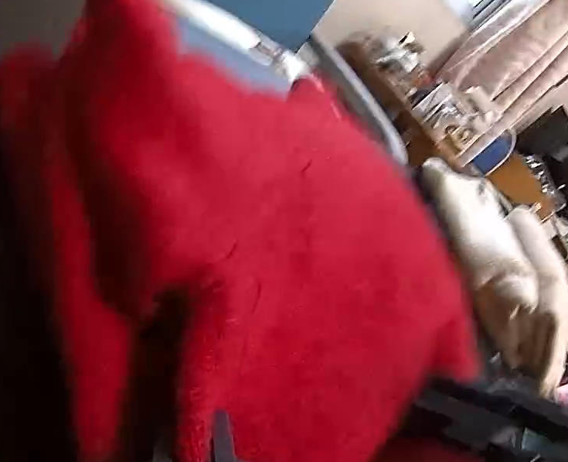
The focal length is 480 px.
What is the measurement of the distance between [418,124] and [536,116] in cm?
146.5

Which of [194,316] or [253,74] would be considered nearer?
[194,316]

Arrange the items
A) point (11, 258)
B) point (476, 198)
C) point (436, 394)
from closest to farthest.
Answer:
point (11, 258), point (436, 394), point (476, 198)

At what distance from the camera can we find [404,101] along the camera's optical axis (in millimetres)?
1463

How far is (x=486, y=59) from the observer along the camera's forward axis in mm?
1740

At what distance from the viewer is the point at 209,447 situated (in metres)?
0.109

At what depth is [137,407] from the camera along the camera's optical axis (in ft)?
0.413

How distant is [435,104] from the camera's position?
1.518 m

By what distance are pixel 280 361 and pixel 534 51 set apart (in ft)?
6.461

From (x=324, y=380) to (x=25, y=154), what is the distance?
0.461 ft

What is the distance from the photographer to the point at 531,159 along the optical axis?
240.8 cm

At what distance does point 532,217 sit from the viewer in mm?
742

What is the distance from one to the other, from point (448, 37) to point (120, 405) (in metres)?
2.018

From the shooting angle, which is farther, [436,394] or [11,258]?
[436,394]

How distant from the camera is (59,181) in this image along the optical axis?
14.3 centimetres

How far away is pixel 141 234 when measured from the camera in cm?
14.3

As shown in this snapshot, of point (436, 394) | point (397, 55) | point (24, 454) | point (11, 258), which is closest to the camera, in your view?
point (24, 454)

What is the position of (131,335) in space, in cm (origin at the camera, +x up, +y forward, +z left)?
(-3.1, 13.6, 4.6)

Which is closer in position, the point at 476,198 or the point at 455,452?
the point at 455,452

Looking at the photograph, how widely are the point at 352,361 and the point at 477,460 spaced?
0.086 metres

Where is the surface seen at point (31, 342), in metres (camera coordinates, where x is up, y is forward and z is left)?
(-0.038, 0.146, 0.088)

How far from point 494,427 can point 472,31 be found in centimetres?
198.0

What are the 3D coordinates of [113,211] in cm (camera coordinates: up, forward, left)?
(0.7, 14.3, 5.3)
